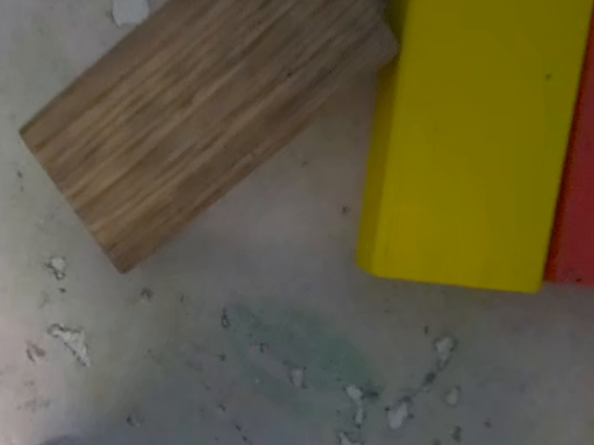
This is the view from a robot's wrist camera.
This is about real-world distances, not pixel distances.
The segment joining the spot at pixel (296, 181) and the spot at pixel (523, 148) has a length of 3.9 cm.
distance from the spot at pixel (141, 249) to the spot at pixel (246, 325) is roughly 2.9 cm
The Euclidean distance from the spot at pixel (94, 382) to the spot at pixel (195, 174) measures 4.7 cm.
